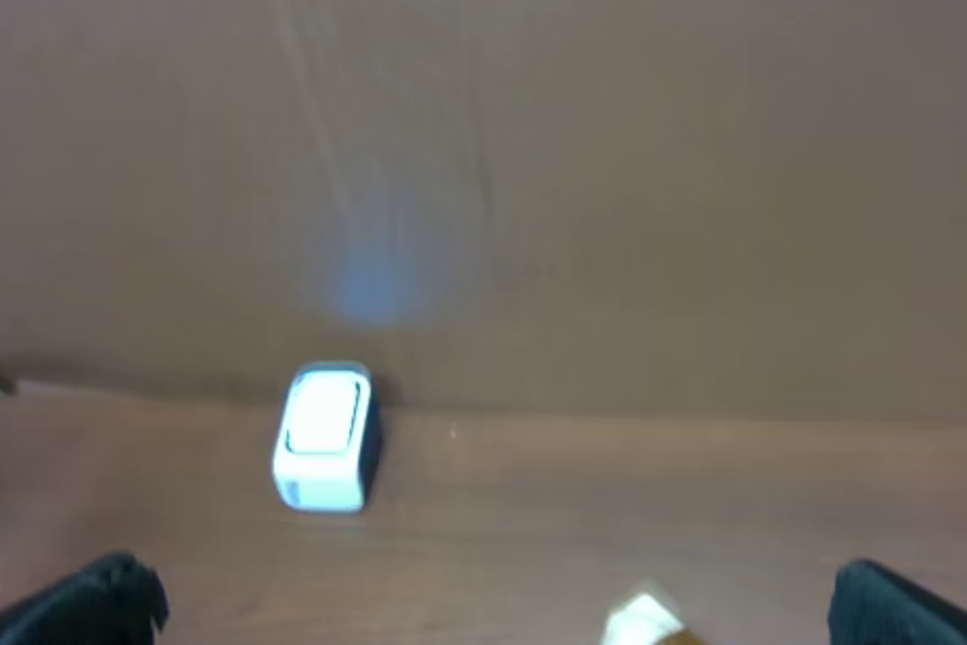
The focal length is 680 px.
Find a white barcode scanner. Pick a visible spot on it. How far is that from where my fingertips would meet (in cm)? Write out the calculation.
Where the fingertips would meet: pixel (505, 592), depth ≈ 9.5 cm
White barcode scanner: pixel (329, 440), depth ≈ 68.2 cm
Forward = object depth - fingertip depth = 68.2 - 9.5 = 58.7 cm
Right of the fingertips ≈ -17.8 cm
Down from the fingertips ≈ 6.4 cm
Straight-line distance = √(forward² + right² + down²) = √(58.7² + (-17.8)² + 6.4²) = 61.7 cm
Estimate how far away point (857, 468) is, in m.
0.647
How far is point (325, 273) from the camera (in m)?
0.698
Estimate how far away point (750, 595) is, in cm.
56.8
